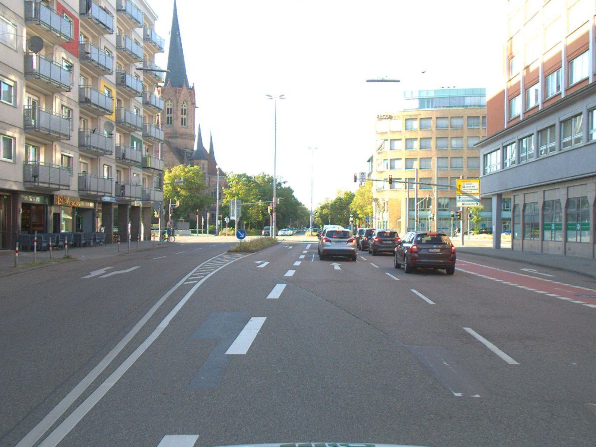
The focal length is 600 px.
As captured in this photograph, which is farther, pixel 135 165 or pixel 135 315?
pixel 135 165

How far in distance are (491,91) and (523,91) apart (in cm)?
700

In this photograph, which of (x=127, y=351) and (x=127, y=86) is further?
(x=127, y=86)

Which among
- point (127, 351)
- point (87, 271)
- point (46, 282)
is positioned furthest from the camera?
point (87, 271)

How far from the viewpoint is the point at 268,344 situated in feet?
24.9

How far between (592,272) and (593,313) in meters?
11.4

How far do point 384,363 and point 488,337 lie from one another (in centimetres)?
240

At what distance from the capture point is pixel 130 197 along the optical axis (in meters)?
48.8

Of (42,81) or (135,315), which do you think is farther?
(42,81)

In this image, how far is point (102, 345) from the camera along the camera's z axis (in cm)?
774

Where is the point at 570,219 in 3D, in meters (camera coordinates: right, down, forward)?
(15.18, -0.23, 33.55)

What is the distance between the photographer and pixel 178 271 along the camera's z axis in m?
20.3

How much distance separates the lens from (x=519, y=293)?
14.6 meters

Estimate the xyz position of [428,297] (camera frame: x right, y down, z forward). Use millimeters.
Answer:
(2896, 1546, 13311)

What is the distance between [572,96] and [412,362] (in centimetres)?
2829

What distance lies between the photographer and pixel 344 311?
10.7 m

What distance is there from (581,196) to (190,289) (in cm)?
2484

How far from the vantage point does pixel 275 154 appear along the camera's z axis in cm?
6226

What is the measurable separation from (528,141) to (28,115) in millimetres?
30155

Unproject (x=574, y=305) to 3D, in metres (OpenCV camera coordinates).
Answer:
(5.73, 1.62, 12.47)

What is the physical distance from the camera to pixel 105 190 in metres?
42.4

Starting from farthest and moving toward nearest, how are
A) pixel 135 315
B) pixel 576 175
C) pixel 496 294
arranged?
pixel 576 175 → pixel 496 294 → pixel 135 315

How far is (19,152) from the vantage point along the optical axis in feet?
105
